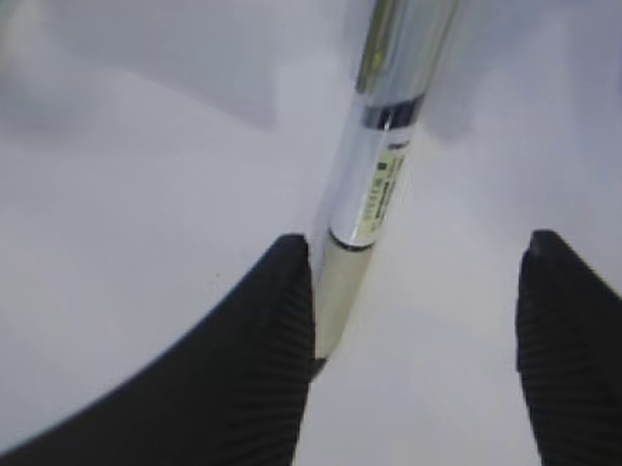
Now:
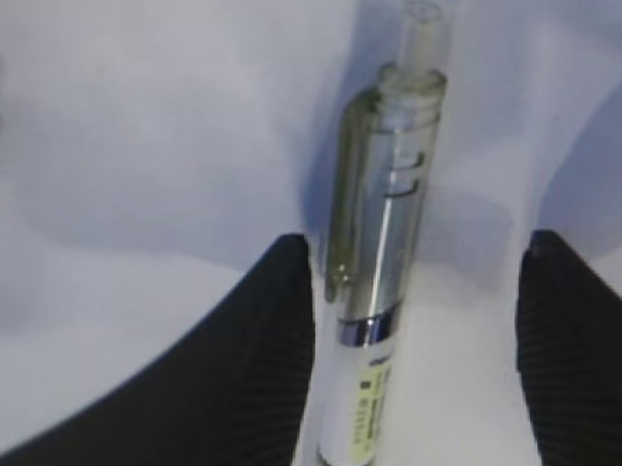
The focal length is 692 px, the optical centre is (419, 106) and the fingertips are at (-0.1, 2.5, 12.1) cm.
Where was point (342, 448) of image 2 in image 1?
[353, 223]
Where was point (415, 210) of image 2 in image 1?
[449, 11]
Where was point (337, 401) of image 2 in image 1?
[353, 181]
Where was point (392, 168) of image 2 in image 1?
out of view
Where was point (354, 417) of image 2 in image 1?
[367, 195]
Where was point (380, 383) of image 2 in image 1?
[394, 169]
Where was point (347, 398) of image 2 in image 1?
[363, 178]
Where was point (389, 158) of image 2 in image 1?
out of view
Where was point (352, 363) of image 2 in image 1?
[373, 145]
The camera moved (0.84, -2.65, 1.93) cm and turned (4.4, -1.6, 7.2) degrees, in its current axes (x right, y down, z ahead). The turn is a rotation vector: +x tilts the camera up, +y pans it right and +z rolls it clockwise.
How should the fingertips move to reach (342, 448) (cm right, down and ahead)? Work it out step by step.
Match in image 1: (353, 223)
Lens distortion: small
Without the rotation = (353, 223) rotated by (-4.4, 1.6, -7.2) degrees = (390, 284)
Shift in y = 284 - 448 = -164 px
Pixels from centre = 284 - 106 = 178 px
Depth = (focal length × move down - pixels from centre × move ahead) / shift = (692 × (-2.65) - 178 × 1.93) / (-164) = (-1833.8 - 343.54) / (-164) = -2177.34 / (-164) = 13.3 cm
Right of the camera = (x - centre x) × depth / focal length = (342 - 419) × 13.3 / 692 = -1.5 cm
Down from the camera = (y - centre y) × depth / focal length = (448 - 106) × 13.3 / 692 = 6.6 cm
From the fingertips = (right, down, depth) - fingertips = (-1.5, 6.6, 13.3) - (-0.1, 2.5, 12.1) = (-1.4, 4.1, 1.2) cm
Between the fingers? no
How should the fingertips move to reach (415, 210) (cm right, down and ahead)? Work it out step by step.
Match in image 1: (449, 11)
Lens distortion: small
Without the rotation = (449, 11) rotated by (-4.4, 1.6, -7.2) degrees = (459, 60)
Shift in y = 60 - 210 = -150 px
Pixels from centre = 60 - 106 = -46 px
Depth = (focal length × move down - pixels from centre × move ahead) / shift = (692 × (-2.65) - (-46) × 1.93) / (-150) = (-1833.8 - (-88.78)) / (-150) = -1745.02 / (-150) = 11.6 cm
Right of the camera = (x - centre x) × depth / focal length = (415 - 419) × 11.6 / 692 = -0.1 cm
Down from the camera = (y - centre y) × depth / focal length = (210 - 106) × 11.6 / 692 = 1.7 cm
From the fingertips = (right, down, depth) - fingertips = (-0.1, 1.7, 11.6) - (-0.1, 2.5, 12.1) = (0.0, -0.8, -0.5) cm
Between the fingers? yes
